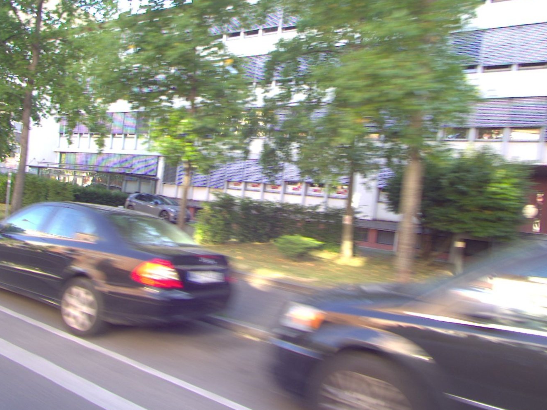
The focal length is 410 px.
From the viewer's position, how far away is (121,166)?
3251 cm

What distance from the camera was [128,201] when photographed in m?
24.3

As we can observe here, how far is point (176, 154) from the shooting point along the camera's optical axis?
10.5 meters

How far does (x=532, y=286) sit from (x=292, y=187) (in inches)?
905

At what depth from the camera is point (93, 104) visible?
15.0 m

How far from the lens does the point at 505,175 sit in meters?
12.7

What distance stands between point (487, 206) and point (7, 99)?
668 inches

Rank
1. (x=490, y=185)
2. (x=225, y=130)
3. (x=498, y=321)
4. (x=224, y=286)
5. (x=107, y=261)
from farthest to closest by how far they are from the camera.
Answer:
(x=490, y=185) > (x=225, y=130) > (x=224, y=286) > (x=107, y=261) > (x=498, y=321)

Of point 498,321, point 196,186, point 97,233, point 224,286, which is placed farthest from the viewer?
point 196,186

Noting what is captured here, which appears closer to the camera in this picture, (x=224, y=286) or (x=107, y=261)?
(x=107, y=261)

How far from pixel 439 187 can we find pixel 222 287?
36.3 ft

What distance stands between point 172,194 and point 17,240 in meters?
25.1

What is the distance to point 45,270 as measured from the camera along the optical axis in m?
4.72

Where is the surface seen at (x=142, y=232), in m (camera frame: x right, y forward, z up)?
(-1.62, 4.91, -0.33)

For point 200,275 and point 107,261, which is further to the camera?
point 200,275

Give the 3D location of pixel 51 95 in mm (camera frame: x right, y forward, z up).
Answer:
(-8275, 14861, 3924)

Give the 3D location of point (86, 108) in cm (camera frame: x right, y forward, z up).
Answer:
(-683, 1464, 339)

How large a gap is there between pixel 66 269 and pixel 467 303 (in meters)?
4.04

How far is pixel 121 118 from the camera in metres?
32.8

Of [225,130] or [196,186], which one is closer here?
[225,130]

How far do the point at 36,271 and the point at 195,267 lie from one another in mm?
1995

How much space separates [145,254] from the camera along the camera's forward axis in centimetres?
443

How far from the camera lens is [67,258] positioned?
14.9ft
